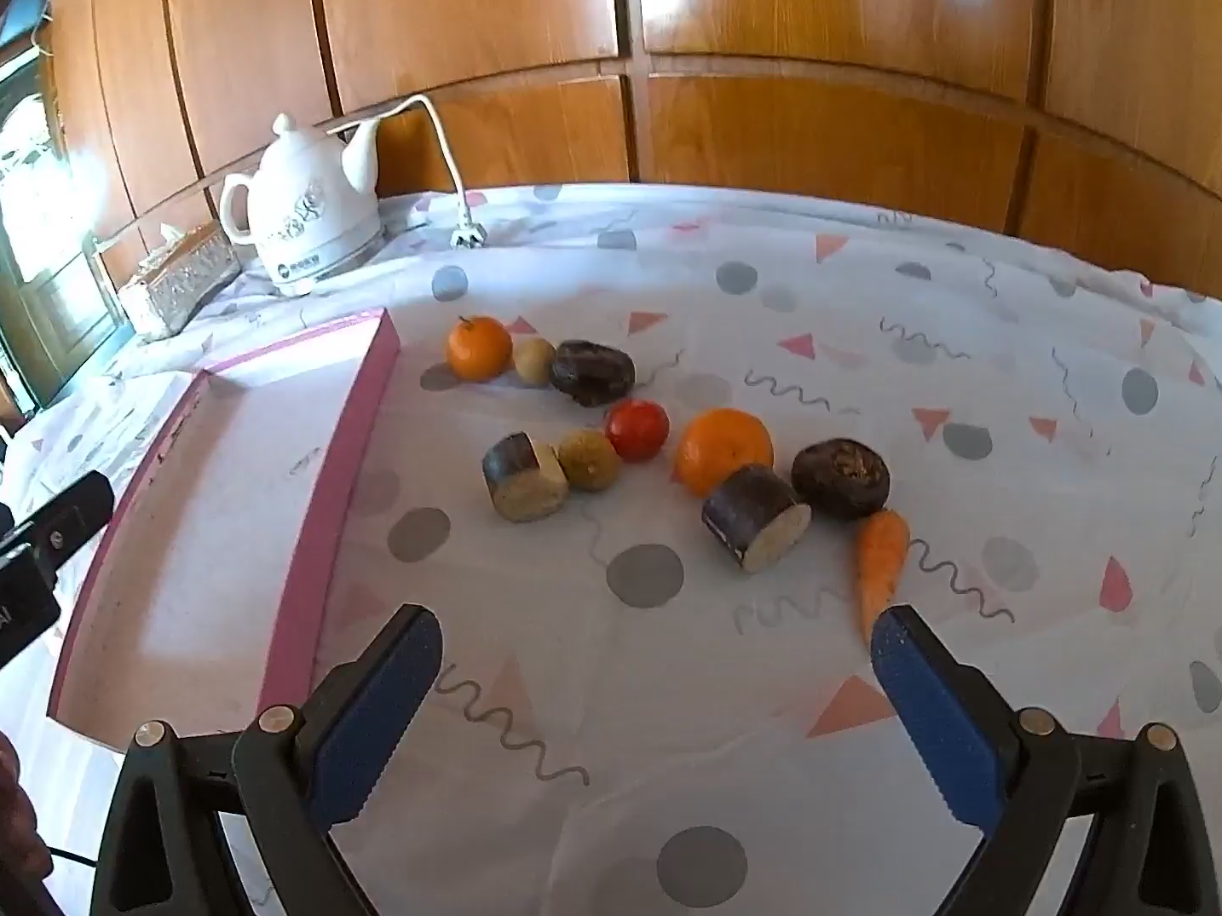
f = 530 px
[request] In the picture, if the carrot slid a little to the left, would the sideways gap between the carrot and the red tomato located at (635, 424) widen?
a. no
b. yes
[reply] a.
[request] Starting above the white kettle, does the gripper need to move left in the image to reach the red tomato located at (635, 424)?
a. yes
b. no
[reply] b.
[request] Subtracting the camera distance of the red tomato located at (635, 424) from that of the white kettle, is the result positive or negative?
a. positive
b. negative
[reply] a.
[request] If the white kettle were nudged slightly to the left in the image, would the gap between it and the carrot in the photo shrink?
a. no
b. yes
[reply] a.
